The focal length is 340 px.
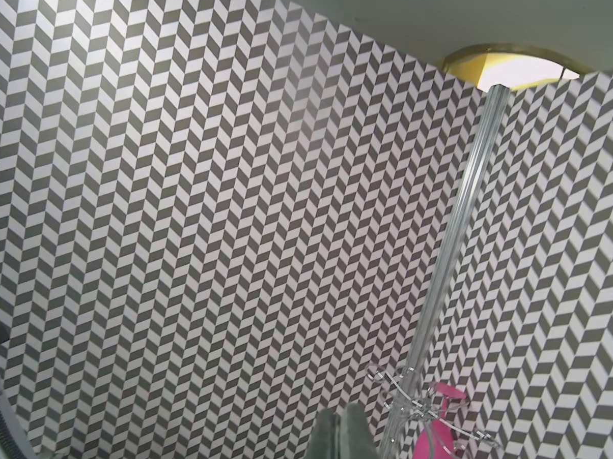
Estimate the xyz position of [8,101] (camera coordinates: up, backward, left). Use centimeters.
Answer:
(19.0, -55.3, 47.4)

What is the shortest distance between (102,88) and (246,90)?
239 mm

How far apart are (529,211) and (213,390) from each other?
69.0 cm

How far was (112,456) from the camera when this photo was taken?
0.69 m

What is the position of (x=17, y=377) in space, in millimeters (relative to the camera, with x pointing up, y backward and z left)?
(-251, -632, 525)

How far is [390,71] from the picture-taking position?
678mm

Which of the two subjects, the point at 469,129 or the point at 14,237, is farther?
the point at 469,129

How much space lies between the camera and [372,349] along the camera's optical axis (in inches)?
30.57

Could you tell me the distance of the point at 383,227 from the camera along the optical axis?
2.399 feet

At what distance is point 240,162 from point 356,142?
23.3cm

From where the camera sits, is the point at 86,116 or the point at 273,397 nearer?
the point at 86,116

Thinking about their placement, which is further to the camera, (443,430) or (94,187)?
(443,430)

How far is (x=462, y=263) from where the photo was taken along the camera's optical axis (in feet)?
2.37

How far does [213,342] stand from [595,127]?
0.75m

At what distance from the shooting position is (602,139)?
1.649 ft

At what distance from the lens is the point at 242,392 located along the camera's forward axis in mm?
730

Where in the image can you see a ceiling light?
[520, 70]

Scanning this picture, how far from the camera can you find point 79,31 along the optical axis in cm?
55.5
